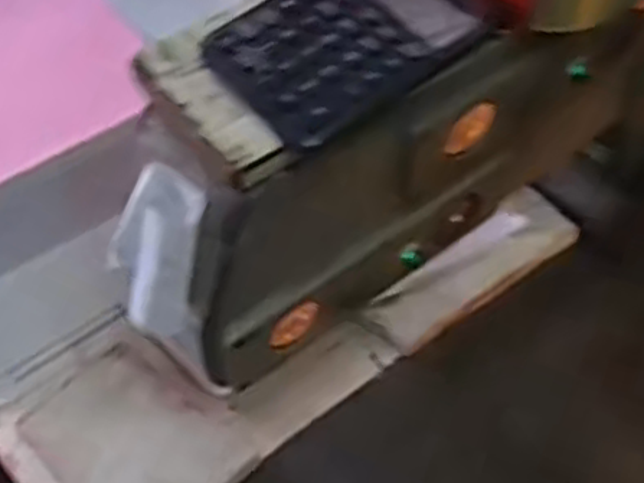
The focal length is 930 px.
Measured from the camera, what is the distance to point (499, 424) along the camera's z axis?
2.237 ft

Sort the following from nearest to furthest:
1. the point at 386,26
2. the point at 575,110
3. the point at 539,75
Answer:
the point at 386,26, the point at 539,75, the point at 575,110

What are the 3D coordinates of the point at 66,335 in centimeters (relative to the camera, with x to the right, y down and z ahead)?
(-20.5, 7.5, 75.1)

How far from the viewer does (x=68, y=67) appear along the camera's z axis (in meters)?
0.846

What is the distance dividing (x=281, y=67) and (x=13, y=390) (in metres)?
0.383

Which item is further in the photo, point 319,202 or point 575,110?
point 575,110

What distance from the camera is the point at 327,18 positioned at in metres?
0.506

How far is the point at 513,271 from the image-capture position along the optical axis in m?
0.754

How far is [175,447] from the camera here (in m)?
0.658

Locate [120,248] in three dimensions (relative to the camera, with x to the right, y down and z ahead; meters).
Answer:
(-0.117, 0.004, 0.541)

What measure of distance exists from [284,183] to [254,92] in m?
0.052

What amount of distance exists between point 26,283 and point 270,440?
0.247 m

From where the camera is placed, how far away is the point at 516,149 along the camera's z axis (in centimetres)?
62.1

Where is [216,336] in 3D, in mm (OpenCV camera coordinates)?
(-61, 55, 538)

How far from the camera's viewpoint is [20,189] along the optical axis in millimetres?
774

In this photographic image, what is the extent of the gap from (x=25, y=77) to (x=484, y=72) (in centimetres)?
46.4

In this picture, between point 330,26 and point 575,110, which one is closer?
point 330,26

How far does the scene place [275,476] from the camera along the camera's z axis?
2.200 ft

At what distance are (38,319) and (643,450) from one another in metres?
0.477

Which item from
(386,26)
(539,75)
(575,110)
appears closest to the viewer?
(386,26)

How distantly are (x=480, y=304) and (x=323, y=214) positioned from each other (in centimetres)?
24.7

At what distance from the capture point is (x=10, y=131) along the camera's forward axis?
79.9cm
